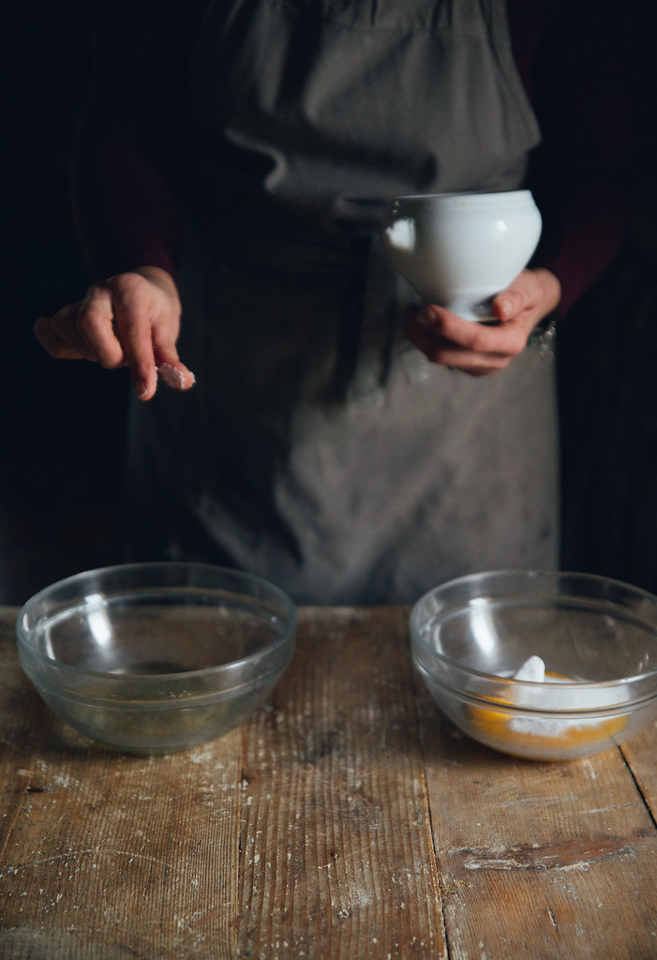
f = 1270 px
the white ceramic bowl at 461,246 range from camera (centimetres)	95.2
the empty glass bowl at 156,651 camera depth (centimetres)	103.7
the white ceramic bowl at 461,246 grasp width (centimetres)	11.4
